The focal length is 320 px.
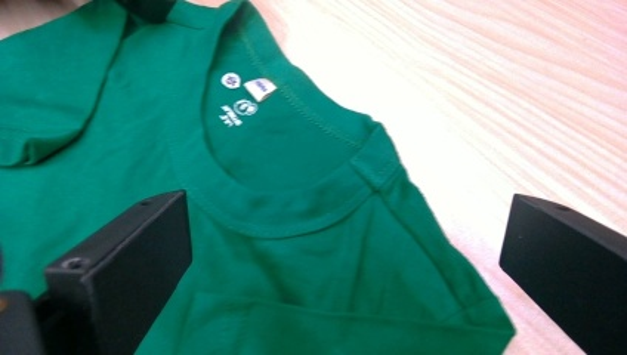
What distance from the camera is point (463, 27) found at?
20.1 cm

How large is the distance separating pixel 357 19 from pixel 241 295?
0.574 feet

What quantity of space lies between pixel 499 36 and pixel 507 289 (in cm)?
15.4

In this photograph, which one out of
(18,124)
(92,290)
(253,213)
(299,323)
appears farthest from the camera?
(18,124)

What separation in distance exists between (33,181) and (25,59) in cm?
8.6

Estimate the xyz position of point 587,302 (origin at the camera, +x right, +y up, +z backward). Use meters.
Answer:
(0.056, -0.025, -0.065)

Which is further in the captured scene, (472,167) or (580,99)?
(580,99)

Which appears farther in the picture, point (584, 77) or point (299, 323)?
point (584, 77)

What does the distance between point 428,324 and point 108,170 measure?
0.509 ft

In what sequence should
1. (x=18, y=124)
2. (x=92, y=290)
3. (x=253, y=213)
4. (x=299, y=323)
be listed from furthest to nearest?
(x=18, y=124) > (x=253, y=213) > (x=299, y=323) > (x=92, y=290)

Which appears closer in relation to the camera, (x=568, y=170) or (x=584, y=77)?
(x=568, y=170)

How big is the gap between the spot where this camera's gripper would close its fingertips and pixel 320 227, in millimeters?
29

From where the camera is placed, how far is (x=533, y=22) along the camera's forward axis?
0.665 ft

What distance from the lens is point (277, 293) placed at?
4.93 inches

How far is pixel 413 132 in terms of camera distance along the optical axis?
16.2 cm

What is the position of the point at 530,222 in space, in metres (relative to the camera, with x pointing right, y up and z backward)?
(0.054, -0.011, -0.080)

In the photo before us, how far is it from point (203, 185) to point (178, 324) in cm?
5.8

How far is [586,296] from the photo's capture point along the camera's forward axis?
0.065 m

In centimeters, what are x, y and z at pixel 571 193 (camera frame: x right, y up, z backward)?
(11.8, -0.7, -14.6)

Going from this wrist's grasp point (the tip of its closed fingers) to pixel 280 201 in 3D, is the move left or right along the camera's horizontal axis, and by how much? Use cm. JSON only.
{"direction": "left", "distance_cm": 2.3}

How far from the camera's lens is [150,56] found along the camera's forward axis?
0.187 meters

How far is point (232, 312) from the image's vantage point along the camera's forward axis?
0.399ft

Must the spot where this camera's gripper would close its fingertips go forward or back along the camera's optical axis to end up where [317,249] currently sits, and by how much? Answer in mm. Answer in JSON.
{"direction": "forward", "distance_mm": 21}

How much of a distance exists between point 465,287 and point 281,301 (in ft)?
0.237

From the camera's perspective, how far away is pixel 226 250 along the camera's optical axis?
0.133m

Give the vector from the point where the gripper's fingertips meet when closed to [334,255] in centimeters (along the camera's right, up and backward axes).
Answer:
(0.0, -2.5, -1.9)

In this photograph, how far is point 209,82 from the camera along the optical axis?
177 millimetres
